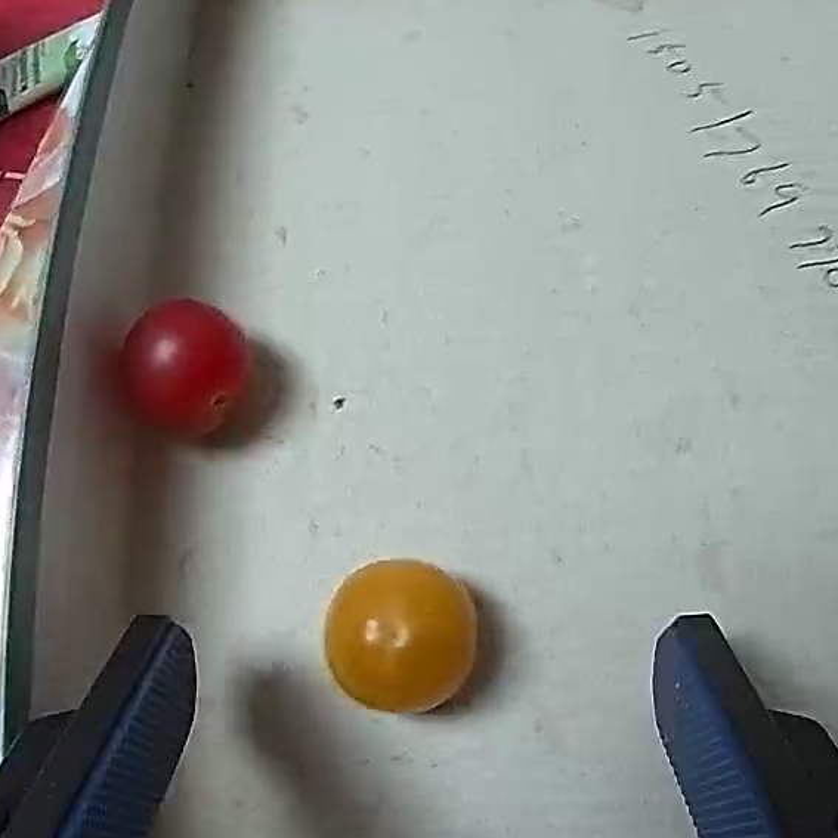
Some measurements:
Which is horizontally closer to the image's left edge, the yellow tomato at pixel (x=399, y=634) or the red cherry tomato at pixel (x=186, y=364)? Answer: the red cherry tomato
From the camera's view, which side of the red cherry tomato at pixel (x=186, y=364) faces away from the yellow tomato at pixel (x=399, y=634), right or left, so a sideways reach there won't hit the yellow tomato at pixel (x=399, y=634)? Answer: left
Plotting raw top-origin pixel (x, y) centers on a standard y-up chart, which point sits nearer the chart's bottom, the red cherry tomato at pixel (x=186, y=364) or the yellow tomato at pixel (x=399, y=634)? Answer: the red cherry tomato
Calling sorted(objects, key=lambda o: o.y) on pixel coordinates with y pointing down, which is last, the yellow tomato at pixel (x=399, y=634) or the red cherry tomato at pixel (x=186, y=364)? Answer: the yellow tomato
